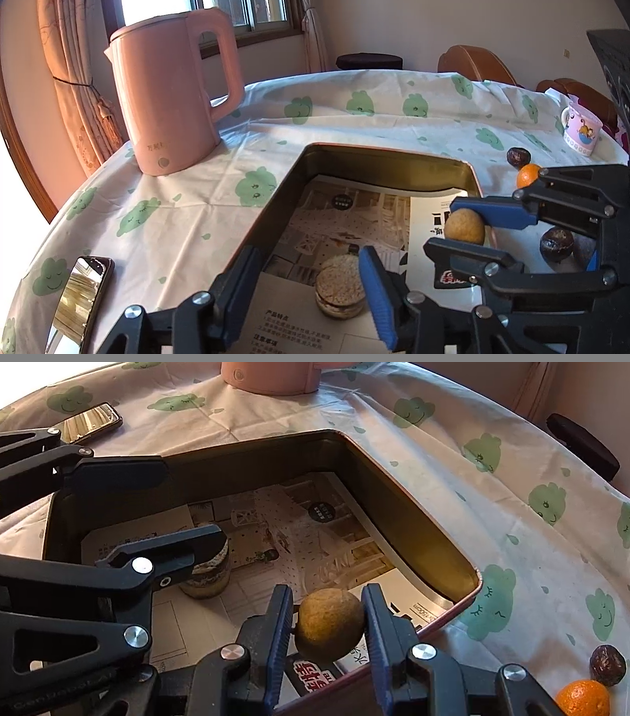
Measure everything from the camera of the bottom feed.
Q1. Would you mind estimating how wide the tan round fruit at pixel x=329, y=623 is?
A. 15.4 cm
B. 8.3 cm
C. 2.4 cm
D. 4.5 cm
A1. C. 2.4 cm

Q2. From where this photo was taken, how far away is the tan round fruit at pixel x=329, y=623?
A. 5.4 cm
B. 3.0 cm
C. 9.9 cm
A2. C. 9.9 cm

